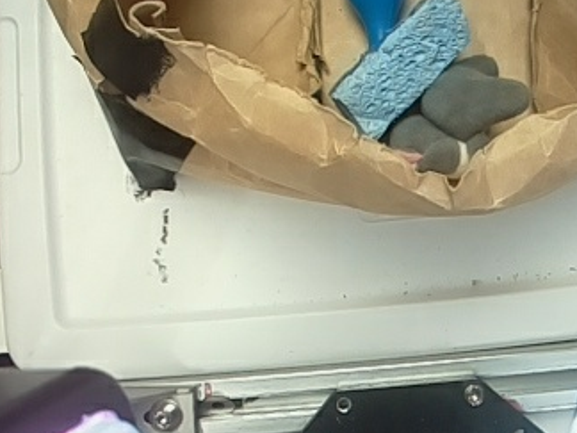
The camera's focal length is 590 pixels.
Query: If you stretched a string from the spot at (41,34) straight to the paper bag @ (221,129), how long would it be? Roughly is fine. Tell me briefly.
Result: Somewhere around 185 millimetres.
Query: The spot at (374,127) to the spot at (77,205), how far? Roughly is fine. Tell me briefly.
Result: I'd say 155 millimetres.
Query: Camera distance of the spot at (483,41)? Roughly is fine. Tell me briefly.
Result: Estimated at 275 millimetres.
Query: farther from camera: the spot at (374,127) or the paper bag @ (221,129)? Tell me briefly.
Result: I'd go with the spot at (374,127).
Query: depth from camera for the spot at (41,34)
Roughly is fine. Tell me briefly.
Result: Its depth is about 307 millimetres.
